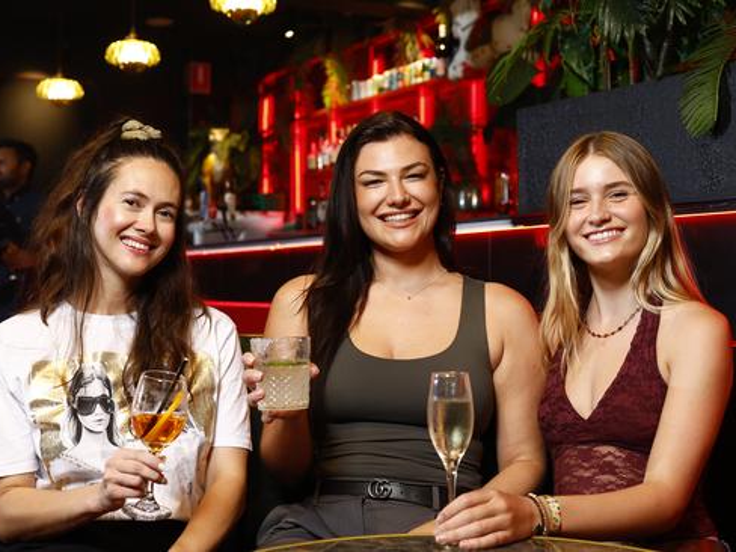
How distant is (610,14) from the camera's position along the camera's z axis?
136 inches

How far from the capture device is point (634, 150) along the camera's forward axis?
6.92ft

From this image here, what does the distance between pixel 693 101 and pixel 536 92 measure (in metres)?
1.45

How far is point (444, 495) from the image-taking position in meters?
2.14

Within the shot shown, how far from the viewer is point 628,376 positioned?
205 centimetres

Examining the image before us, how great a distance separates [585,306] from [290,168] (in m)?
8.19

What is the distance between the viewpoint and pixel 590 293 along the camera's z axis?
2.32 metres

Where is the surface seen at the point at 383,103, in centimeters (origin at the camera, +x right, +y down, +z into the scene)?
(13, -141, 857)

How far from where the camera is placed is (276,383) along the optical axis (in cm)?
185

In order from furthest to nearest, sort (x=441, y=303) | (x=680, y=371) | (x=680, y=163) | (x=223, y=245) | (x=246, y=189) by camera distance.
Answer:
(x=246, y=189)
(x=223, y=245)
(x=680, y=163)
(x=441, y=303)
(x=680, y=371)

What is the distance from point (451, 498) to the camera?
61.3 inches

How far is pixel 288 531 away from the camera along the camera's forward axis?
214 cm

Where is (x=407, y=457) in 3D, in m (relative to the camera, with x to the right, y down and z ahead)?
(0.08, 0.38, 2.17)

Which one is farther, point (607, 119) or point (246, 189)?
point (246, 189)

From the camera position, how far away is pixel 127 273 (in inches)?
82.8

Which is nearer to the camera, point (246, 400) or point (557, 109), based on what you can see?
point (246, 400)

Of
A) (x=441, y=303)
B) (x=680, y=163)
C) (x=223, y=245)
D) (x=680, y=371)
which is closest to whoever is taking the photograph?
(x=680, y=371)

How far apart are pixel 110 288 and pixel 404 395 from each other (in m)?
0.65

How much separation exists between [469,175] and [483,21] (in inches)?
57.2

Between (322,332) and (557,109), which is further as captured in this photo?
(557,109)

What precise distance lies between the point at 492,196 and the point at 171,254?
16.2 feet

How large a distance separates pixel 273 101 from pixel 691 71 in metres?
7.78

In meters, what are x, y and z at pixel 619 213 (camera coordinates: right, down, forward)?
(0.50, -0.13, 2.10)
